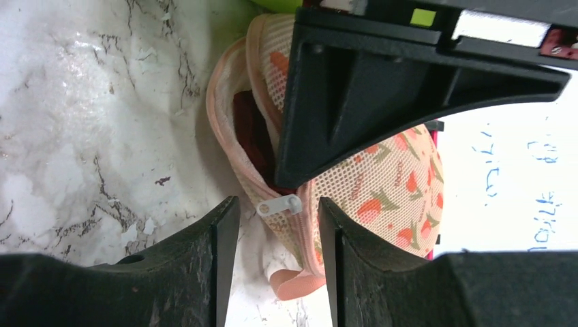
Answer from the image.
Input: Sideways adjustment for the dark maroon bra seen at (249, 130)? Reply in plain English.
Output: Probably 1.5 cm left.
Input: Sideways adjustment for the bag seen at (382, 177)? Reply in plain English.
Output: Probably 7.5 cm right.
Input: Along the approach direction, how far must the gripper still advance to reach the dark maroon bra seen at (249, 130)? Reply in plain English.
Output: Approximately 3.4 cm.
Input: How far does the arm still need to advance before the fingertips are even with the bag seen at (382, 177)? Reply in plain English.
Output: About 5.1 cm, forward only.
